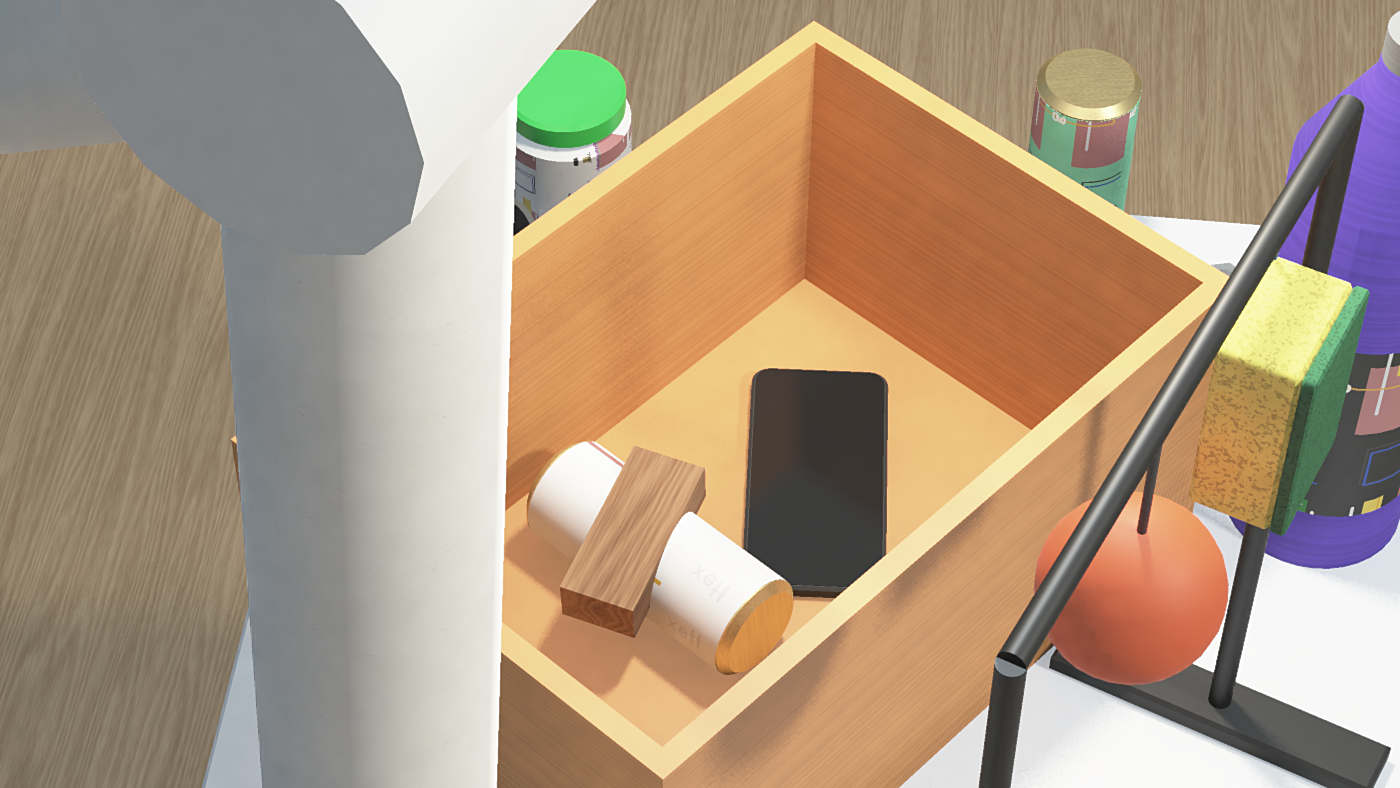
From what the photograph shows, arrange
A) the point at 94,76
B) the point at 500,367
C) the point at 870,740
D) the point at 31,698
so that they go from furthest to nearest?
the point at 31,698
the point at 870,740
the point at 500,367
the point at 94,76

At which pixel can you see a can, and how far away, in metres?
(691, 573), 1.461 metres

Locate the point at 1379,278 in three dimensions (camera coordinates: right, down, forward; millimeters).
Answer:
(301, -51, 1384)

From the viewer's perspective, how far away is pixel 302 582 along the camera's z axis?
2.900ft

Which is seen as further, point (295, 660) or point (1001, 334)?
point (1001, 334)

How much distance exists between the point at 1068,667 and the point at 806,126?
305mm

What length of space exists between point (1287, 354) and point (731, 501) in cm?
47.7

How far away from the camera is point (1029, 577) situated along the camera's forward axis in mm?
1429

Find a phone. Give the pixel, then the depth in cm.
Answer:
[817,476], 155.7 cm

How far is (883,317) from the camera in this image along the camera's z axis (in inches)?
64.10

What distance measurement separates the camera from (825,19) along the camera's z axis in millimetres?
2881

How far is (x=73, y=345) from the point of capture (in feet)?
8.528

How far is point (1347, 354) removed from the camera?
115.6 cm

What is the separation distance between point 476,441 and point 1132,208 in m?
1.923

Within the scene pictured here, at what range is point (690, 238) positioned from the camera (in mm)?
1546

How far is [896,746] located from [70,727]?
3.555 feet

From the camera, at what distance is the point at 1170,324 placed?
1.411m

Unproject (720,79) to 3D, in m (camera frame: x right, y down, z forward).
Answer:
(0.019, -0.284, 2.825)

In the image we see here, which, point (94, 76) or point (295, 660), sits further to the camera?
point (295, 660)
